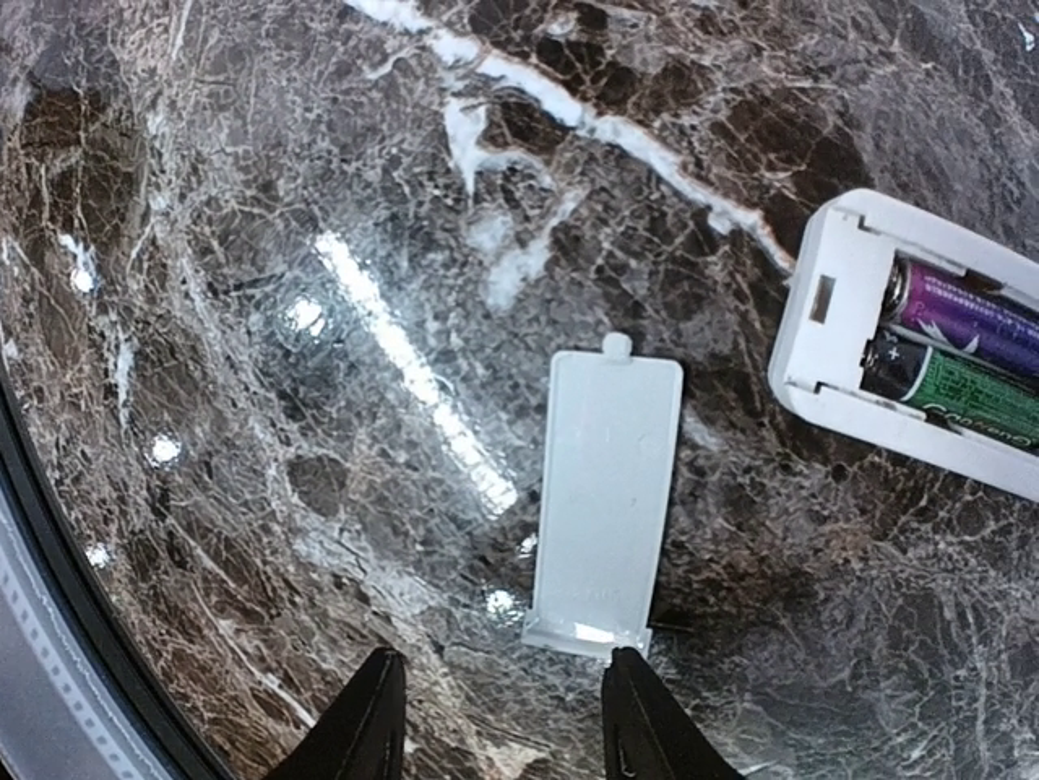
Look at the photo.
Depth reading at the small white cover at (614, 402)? That's 9.9 cm.
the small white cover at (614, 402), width 2.4 cm or so.
